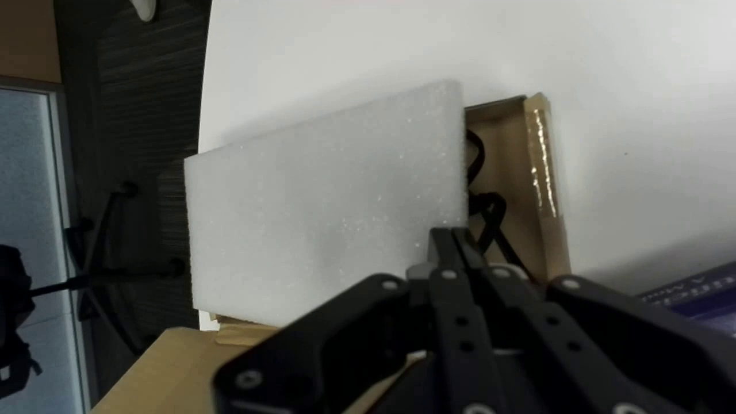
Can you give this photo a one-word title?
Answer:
Unboxing
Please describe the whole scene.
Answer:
You're looking down at a white table with an open cardboard box on it, partly covered by a rectangular sheet of white foam, with black cables visible inside. Your black gripper is at the bottom of the view, and part of a purple-blue item with printed text is at the right edge. Beyond the table on the left are a dark floor and the legs of a black chair or stand.
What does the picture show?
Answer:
Your black gripper is over an open cardboard box on a white table, with a white foam sheet lying across the box and black cables showing beside it.
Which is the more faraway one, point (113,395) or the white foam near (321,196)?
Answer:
Point (113,395) is further away.
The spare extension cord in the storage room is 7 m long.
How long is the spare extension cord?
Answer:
7 m
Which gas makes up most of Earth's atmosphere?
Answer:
Nitrogen
